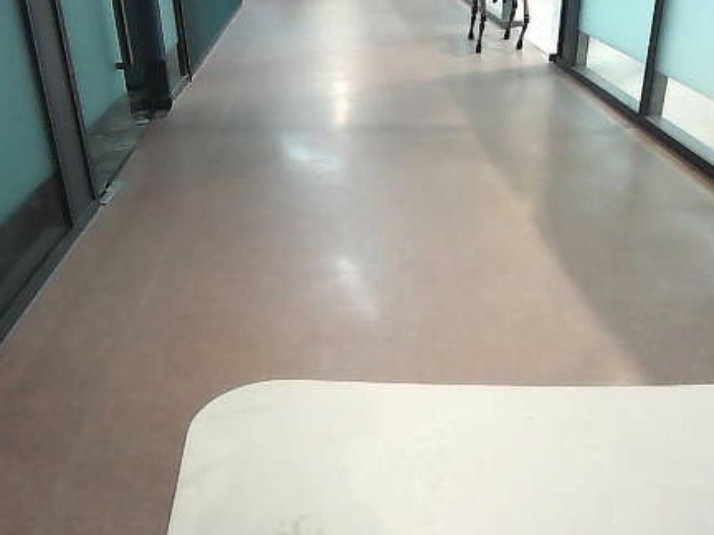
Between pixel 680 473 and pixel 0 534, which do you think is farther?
pixel 0 534

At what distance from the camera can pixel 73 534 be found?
4.262 feet

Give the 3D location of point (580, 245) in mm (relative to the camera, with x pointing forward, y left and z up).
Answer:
(2375, -691, 68)

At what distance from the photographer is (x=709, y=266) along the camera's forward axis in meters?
2.229

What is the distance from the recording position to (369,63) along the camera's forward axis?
4.924 meters

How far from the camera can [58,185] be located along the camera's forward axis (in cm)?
240.5

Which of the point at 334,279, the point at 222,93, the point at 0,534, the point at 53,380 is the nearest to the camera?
the point at 0,534

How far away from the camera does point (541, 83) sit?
4286 millimetres

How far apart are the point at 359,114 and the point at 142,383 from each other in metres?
2.380

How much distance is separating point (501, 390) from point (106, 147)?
2859 millimetres

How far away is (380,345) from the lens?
1.864 metres

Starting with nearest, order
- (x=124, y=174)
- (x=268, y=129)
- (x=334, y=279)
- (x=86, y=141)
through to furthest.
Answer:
1. (x=334, y=279)
2. (x=86, y=141)
3. (x=124, y=174)
4. (x=268, y=129)

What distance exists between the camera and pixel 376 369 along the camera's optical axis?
1772 mm

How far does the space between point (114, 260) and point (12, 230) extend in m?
0.355

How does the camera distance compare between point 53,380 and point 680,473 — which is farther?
point 53,380

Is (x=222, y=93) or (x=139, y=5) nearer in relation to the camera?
(x=139, y=5)

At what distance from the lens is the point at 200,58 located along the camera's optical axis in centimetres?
488.1

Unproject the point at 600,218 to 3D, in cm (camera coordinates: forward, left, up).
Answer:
(256.4, -80.9, 16.1)

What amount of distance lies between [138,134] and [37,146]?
1.309 m

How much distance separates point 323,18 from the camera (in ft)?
19.783

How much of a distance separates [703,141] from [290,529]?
308.9 centimetres

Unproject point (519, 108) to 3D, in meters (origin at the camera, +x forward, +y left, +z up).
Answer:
(3.825, -0.807, 0.793)

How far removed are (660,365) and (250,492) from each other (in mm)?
1620
